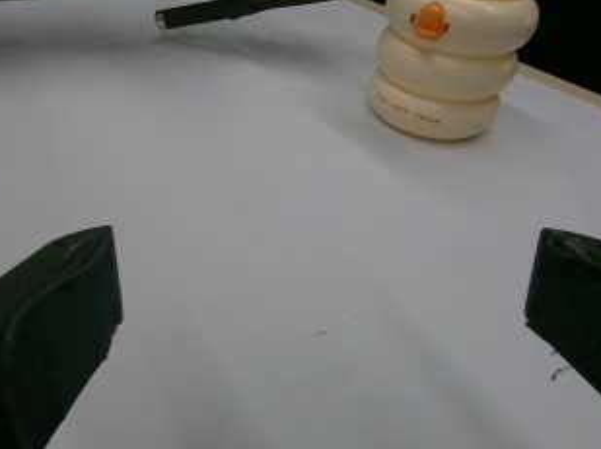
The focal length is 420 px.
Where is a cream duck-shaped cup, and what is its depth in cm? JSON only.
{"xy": [461, 24], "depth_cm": 25.9}
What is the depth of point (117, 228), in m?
0.225
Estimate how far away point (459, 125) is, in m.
0.305
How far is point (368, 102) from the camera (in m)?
0.361
